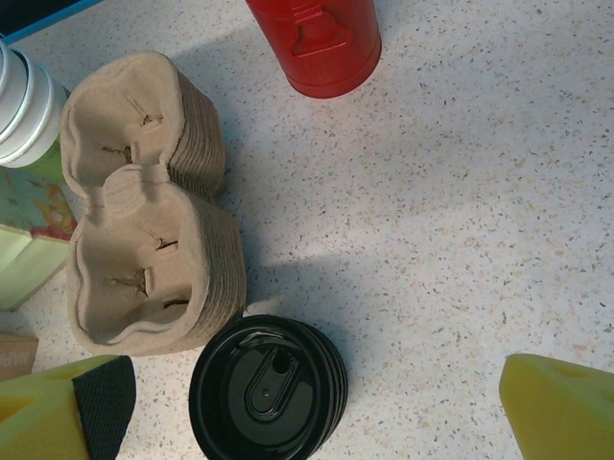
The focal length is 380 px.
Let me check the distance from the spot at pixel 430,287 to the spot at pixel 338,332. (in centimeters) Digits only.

7.5

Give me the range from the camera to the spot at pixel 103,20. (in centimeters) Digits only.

45.7

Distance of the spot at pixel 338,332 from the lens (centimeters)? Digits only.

28.3

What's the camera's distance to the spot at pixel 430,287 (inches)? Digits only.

10.6

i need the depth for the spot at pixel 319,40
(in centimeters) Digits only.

26.4

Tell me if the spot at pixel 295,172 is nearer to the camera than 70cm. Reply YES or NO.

YES

